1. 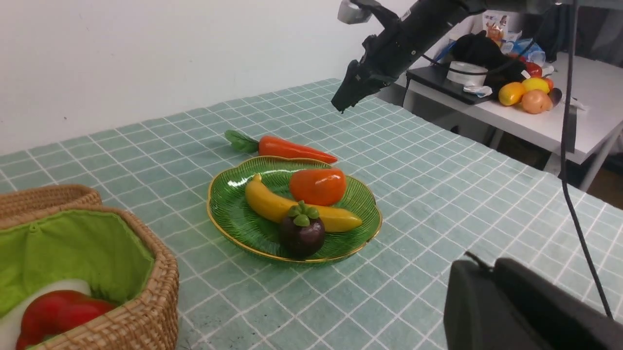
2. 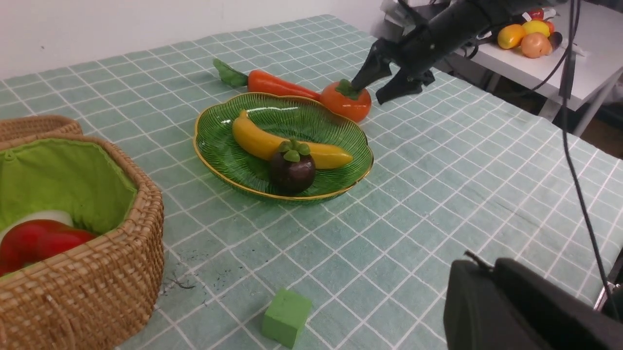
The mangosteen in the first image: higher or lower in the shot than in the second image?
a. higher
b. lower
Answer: b.
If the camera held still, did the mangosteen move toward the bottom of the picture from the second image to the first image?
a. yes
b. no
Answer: a.
